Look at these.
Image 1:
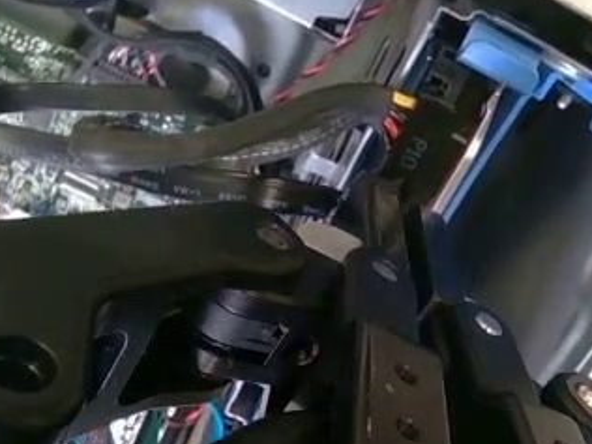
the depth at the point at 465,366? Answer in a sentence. In camera coordinates, the point at 465,366 has a depth of 11 cm.
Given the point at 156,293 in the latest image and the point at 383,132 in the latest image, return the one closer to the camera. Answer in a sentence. Between the point at 156,293 in the latest image and the point at 383,132 in the latest image, the one that comes first in depth is the point at 156,293 in the latest image.
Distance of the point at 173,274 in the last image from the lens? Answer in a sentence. The z-distance from the camera to the point at 173,274 in the last image is 10 cm.
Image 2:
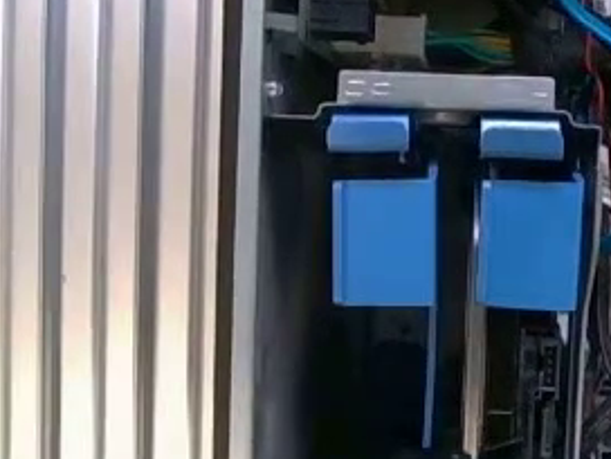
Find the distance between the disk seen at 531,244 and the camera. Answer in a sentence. The disk seen at 531,244 lies at roughly 18 cm from the camera.
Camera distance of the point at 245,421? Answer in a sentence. The distance from the camera to the point at 245,421 is 18 cm.
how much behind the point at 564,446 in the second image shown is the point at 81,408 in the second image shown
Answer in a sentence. The difference in camera distance, the point at 81,408 in the second image shown minus the point at 564,446 in the second image shown, is 17 cm.
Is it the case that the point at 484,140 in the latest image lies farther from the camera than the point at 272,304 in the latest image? No
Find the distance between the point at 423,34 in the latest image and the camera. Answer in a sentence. The point at 423,34 in the latest image appears at a camera distance of 23 cm.
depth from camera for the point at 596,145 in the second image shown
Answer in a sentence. The photo places the point at 596,145 in the second image shown at a depth of 18 cm.
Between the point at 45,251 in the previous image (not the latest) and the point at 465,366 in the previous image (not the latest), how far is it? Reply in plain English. Straight-line distance, the point at 465,366 in the previous image (not the latest) to the point at 45,251 in the previous image (not the latest): 6 cm.
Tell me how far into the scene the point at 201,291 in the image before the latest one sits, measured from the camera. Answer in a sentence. From the lens, the point at 201,291 in the image before the latest one is about 10 cm away.
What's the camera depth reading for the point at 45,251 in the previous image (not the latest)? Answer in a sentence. The camera is separated from the point at 45,251 in the previous image (not the latest) by 9 cm.
